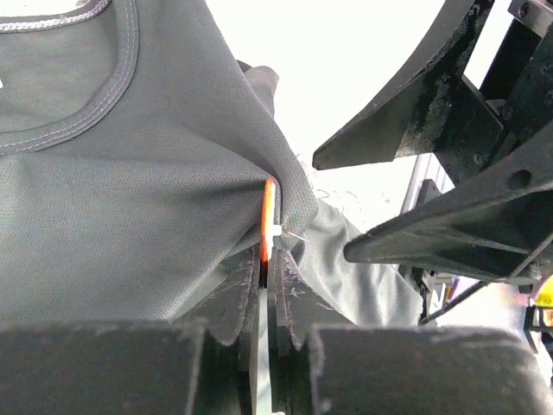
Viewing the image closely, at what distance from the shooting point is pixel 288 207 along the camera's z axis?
15.3 centimetres

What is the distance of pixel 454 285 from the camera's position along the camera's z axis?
516mm

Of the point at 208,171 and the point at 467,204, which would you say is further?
the point at 208,171

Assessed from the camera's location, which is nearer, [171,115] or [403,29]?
[171,115]

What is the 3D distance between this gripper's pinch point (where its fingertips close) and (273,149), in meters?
0.05

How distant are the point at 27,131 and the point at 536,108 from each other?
0.23m

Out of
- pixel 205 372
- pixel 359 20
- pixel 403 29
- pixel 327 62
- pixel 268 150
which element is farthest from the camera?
pixel 403 29

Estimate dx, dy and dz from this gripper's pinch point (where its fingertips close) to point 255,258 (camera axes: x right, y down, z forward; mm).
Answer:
(-4, -3, -21)

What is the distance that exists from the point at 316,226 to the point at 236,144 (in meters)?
0.17

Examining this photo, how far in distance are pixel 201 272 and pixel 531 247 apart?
0.478 feet

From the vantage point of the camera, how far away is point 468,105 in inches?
7.58

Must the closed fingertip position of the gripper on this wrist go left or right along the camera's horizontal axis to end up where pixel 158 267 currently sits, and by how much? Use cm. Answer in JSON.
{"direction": "left", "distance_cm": 5.5}

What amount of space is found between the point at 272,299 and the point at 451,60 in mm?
157

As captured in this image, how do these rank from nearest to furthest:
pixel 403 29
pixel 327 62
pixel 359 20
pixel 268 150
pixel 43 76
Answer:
pixel 268 150
pixel 43 76
pixel 327 62
pixel 359 20
pixel 403 29

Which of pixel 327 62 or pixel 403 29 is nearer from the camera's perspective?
pixel 327 62

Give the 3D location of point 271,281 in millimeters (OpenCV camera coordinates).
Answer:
(-1, 21, 105)

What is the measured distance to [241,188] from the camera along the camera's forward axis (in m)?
0.17

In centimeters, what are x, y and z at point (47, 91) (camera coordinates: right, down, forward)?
(-12.1, -6.1, 19.4)

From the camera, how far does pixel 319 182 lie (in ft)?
1.14

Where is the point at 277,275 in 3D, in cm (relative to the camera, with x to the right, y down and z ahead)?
(0.0, 2.0, 10.9)

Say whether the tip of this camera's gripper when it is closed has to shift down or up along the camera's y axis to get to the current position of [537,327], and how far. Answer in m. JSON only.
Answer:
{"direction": "down", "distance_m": 0.215}

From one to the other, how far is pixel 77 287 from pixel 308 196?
0.12m

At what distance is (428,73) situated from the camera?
0.605 ft

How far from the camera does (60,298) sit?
0.18m

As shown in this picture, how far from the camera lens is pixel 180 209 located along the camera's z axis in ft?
0.60

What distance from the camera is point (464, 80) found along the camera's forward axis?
0.633ft

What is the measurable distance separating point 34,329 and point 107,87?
0.21m
